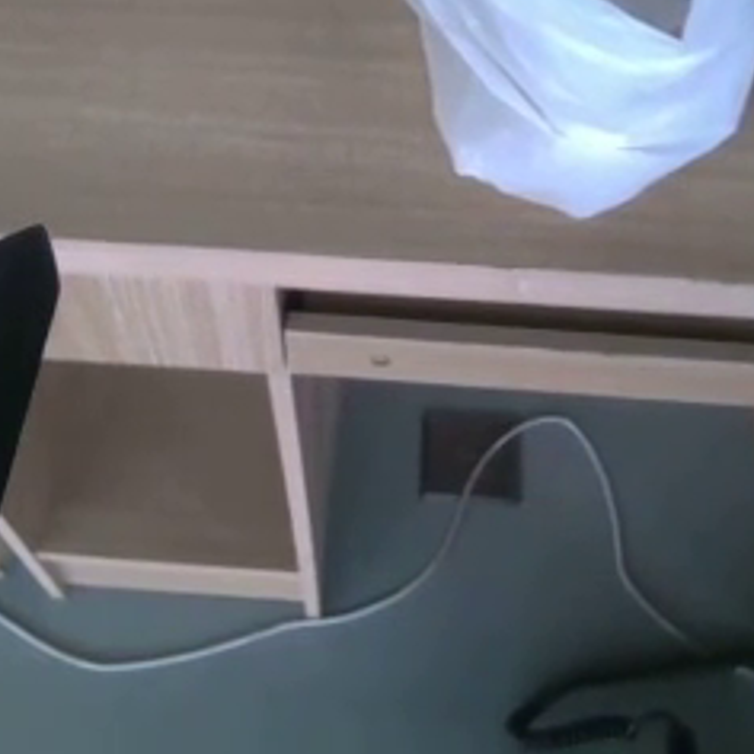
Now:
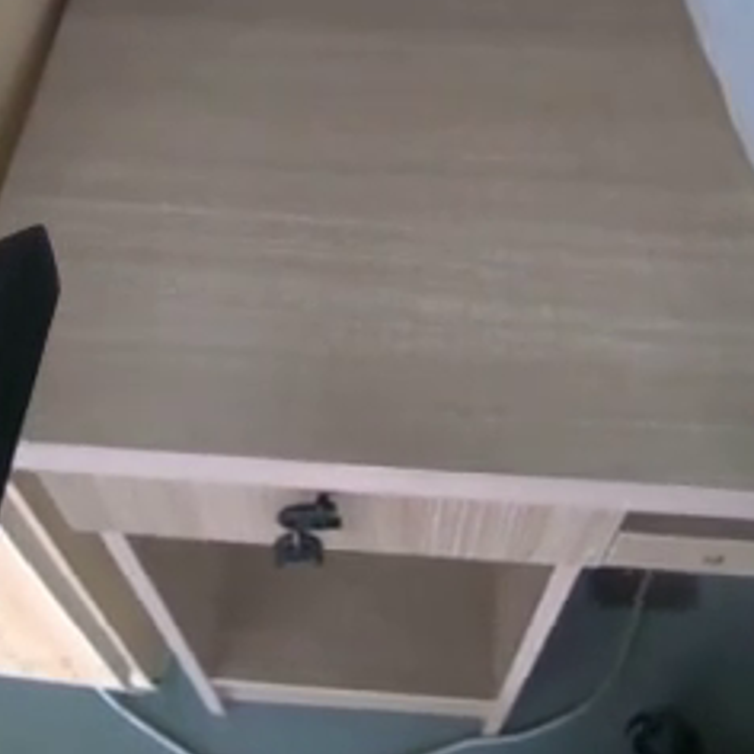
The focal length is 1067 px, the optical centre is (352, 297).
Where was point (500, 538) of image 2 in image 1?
[182, 334]
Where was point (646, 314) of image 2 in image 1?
[283, 120]
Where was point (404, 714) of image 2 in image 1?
[234, 596]
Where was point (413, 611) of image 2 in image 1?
[234, 493]
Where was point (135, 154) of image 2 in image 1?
out of view
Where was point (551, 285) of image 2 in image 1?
[204, 98]
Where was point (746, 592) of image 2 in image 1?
[570, 489]
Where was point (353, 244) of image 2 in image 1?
[35, 65]
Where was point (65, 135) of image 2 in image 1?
out of view
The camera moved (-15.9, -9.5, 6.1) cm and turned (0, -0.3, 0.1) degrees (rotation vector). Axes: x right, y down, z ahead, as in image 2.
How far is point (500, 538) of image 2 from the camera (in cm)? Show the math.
In image 1: (182, 334)
Lens distortion: small
Without the rotation = (182, 334) rotated by (0, 0.3, -0.1) degrees = (188, 334)
Shift in x = 188 - 500 = -312 px
Pixels from centre = 188 - 352 = -164 px
Depth = (focal length * move right - pixels from centre * move ahead) / shift = (1067 * (-15.9) - (-164) * 6.1) / (-312) = (-16965.3 - (-1000.4)) / (-312) = -15964.9 / (-312) = 51.2 cm
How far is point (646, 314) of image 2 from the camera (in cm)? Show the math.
In image 1: (283, 120)
Lens distortion: small
Without the rotation = (283, 120) rotated by (0, 0.3, -0.1) degrees = (288, 120)
Shift in x = 288 - 646 = -358 px
Pixels from centre = 288 - 352 = -64 px
Depth = (focal length * move right - pixels from centre * move ahead) / shift = (1067 * (-15.9) - (-64) * 6.1) / (-358) = (-16965.3 - (-390.4)) / (-358) = -16574.9 / (-358) = 46.3 cm
